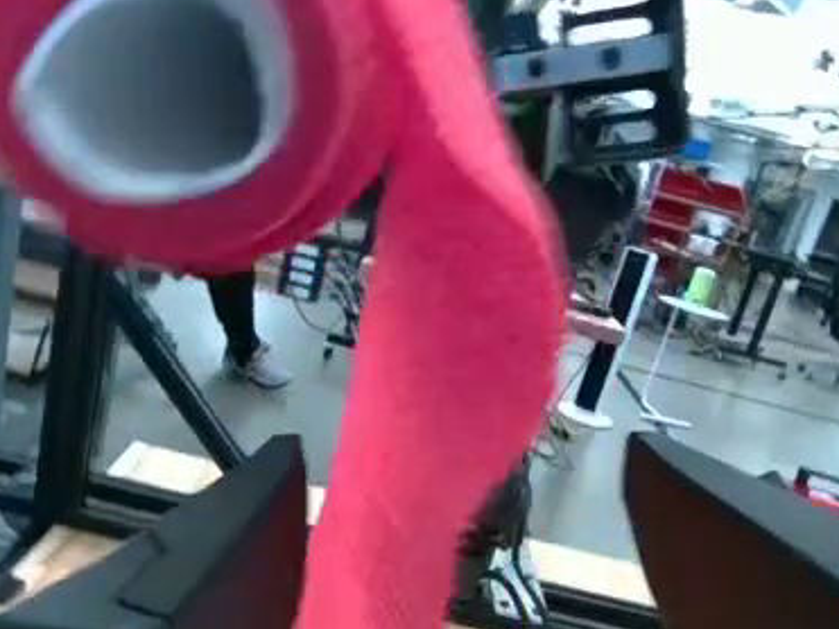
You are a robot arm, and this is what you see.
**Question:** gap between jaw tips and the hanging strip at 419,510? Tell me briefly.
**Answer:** 1.1 centimeters away.

